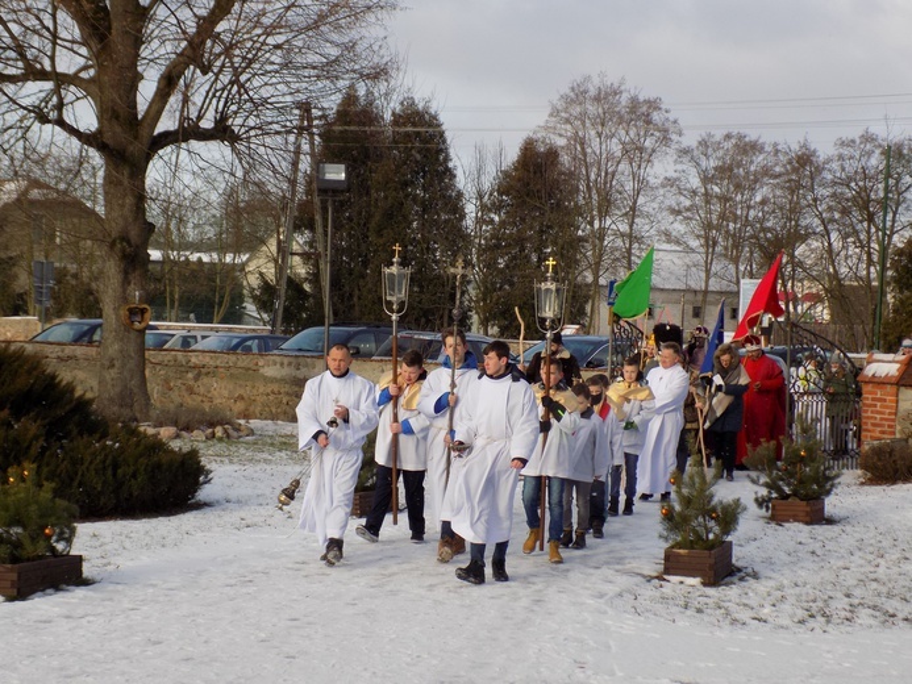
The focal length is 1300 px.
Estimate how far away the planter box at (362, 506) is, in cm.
1211.7
